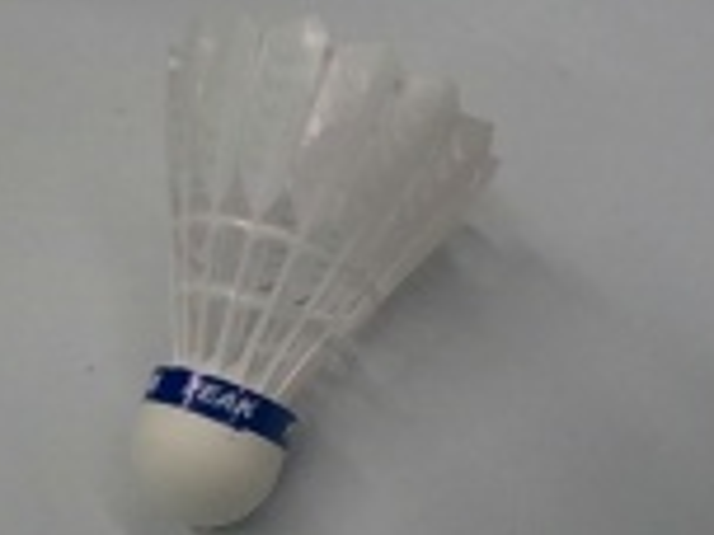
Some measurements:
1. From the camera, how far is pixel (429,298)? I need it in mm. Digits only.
201
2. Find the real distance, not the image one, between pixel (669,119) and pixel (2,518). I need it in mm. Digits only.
159
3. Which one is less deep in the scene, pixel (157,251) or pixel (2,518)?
pixel (2,518)
